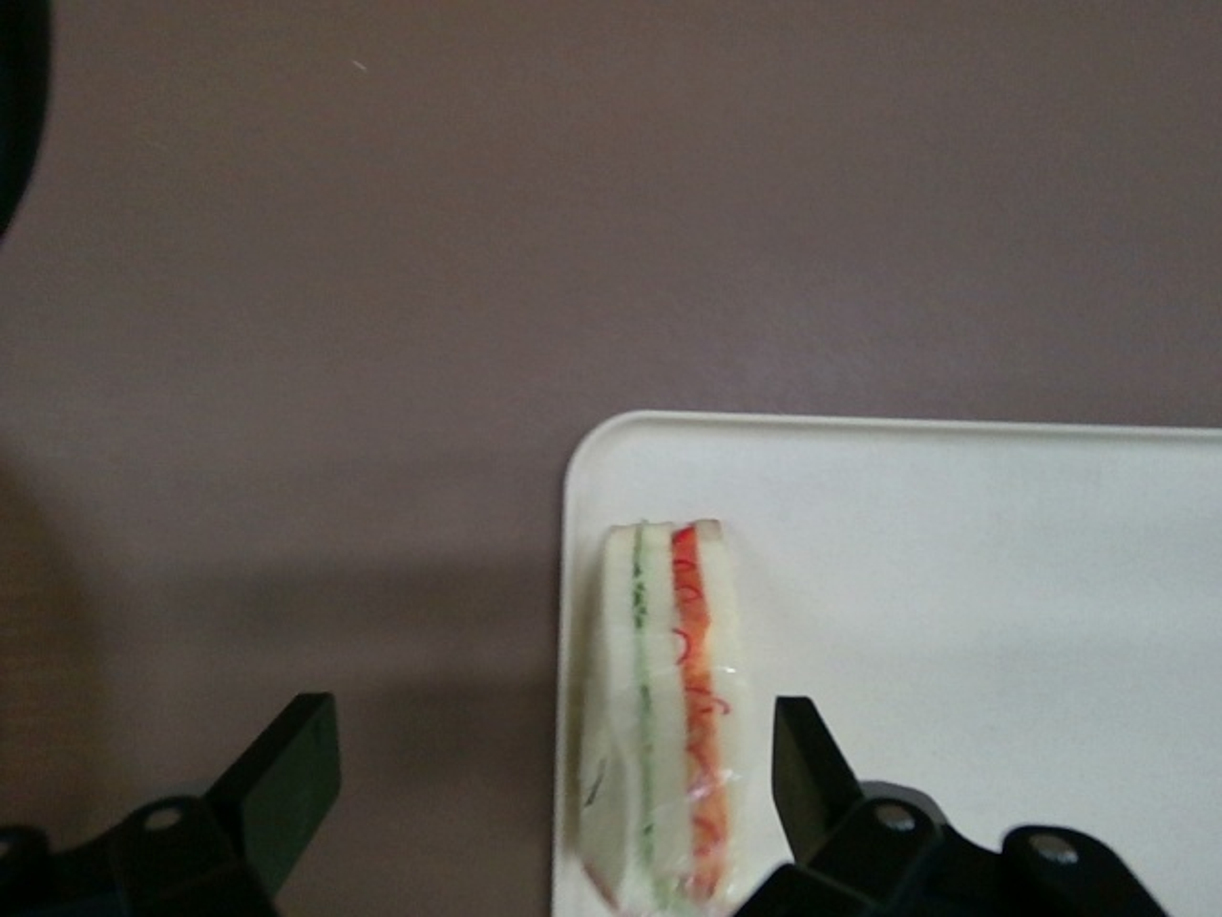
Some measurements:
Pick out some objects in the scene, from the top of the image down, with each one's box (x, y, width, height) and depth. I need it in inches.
1. white tray: [554, 413, 668, 504]; 12.5 in
2. wrapped sandwich: [577, 520, 168, 397]; 9.8 in

